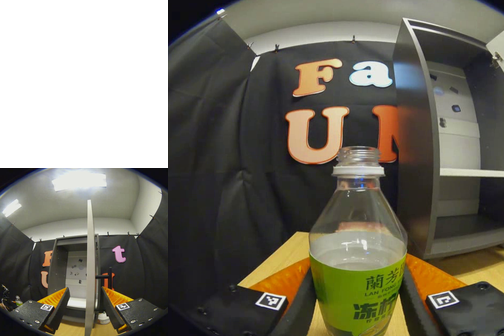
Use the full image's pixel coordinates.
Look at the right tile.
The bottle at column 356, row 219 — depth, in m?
0.093 m
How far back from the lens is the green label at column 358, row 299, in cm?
7.1 cm
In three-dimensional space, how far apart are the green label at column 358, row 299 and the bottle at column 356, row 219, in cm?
5.9 cm
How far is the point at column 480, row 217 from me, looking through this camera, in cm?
44.3 cm
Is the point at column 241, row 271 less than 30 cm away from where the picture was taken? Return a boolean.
false
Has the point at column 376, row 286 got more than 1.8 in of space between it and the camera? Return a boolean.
true
